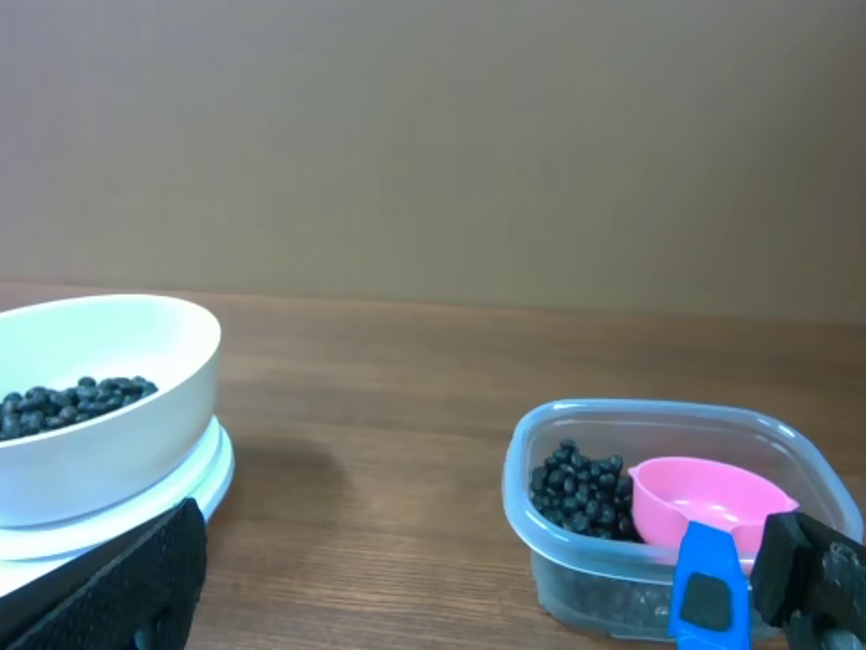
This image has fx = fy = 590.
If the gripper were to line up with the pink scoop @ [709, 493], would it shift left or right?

Right

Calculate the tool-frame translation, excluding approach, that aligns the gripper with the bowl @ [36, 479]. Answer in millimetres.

203 mm to the left, 99 mm down

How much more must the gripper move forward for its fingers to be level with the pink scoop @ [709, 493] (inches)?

7.0 in

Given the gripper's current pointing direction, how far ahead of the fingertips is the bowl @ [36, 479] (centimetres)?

13.2 cm

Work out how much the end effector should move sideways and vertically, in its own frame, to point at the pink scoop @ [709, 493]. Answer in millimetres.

117 mm to the right, 143 mm down

